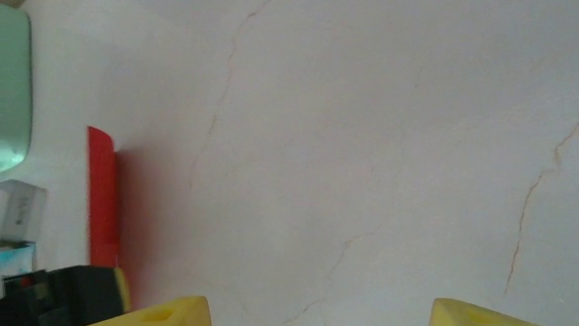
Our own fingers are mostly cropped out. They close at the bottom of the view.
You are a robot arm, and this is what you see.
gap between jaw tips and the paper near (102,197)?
35.2 cm

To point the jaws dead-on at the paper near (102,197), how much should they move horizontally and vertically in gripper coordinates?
left by 21.1 cm / down by 11.5 cm

